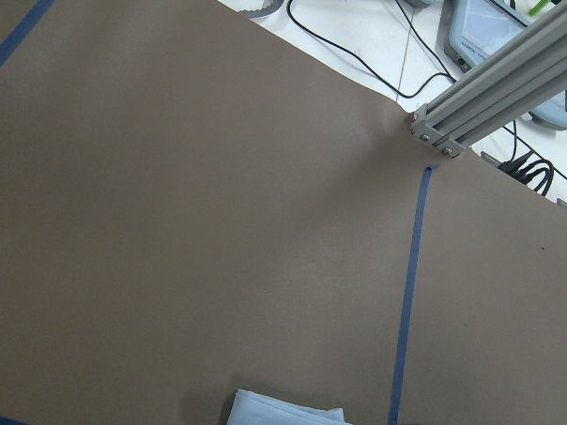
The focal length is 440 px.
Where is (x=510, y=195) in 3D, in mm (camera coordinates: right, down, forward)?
(282, -21, 542)

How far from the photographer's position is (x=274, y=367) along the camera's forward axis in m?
0.341

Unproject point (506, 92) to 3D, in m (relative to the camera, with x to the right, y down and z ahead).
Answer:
(0.211, -0.114, 0.411)

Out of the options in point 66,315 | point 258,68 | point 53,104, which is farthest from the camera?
point 258,68

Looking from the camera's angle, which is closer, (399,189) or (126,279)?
(126,279)

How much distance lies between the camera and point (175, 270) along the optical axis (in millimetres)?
334

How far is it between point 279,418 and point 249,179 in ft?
0.644

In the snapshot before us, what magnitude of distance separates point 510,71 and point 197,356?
0.363 meters

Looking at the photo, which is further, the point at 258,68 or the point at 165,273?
the point at 258,68

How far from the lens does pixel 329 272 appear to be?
15.41 inches

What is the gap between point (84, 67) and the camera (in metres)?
0.358

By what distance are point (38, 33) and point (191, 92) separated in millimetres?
127

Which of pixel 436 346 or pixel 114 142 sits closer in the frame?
pixel 114 142

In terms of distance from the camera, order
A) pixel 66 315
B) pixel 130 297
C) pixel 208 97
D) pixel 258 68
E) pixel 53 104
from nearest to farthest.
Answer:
pixel 66 315 < pixel 130 297 < pixel 53 104 < pixel 208 97 < pixel 258 68

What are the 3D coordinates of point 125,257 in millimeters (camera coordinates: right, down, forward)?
(-116, 33, 322)

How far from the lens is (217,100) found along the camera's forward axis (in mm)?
403

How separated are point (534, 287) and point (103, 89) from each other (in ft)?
1.636

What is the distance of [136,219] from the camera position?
1.099 ft

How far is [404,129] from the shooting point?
49.5cm

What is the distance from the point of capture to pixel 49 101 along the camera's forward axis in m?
0.336

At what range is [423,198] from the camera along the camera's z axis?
475 millimetres

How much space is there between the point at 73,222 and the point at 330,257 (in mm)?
214

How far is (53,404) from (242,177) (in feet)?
0.714
